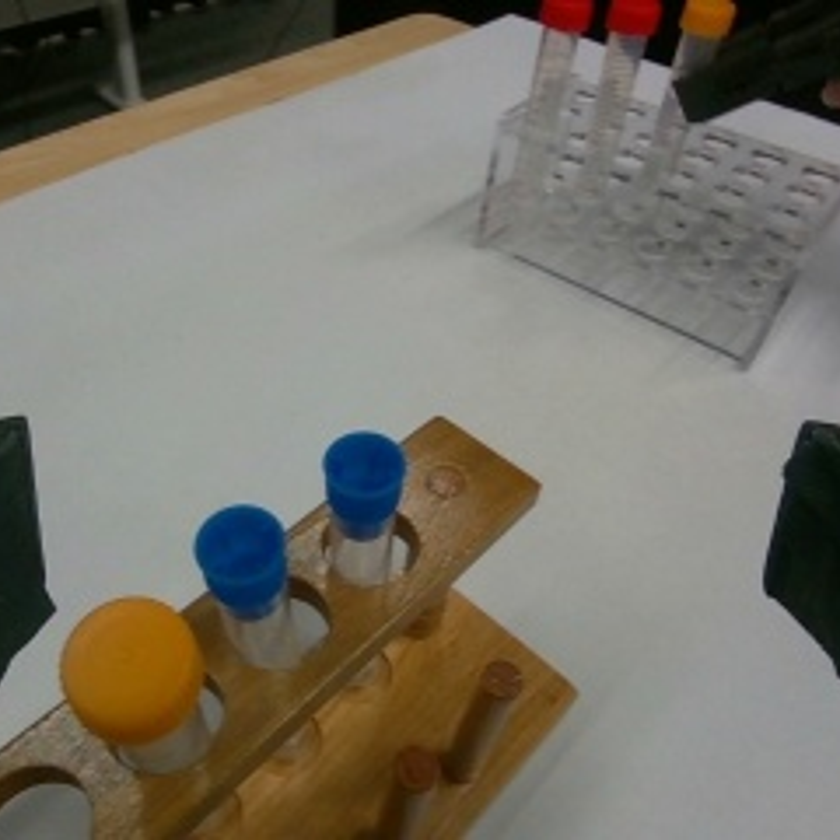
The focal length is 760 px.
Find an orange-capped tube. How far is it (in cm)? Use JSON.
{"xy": [127, 659], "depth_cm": 11.5}
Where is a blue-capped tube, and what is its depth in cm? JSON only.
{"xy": [243, 533], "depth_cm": 13.7}
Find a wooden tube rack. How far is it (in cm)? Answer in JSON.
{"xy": [313, 796], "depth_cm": 20.6}
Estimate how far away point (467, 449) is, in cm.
20.3
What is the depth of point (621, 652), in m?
0.255
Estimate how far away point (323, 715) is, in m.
0.222
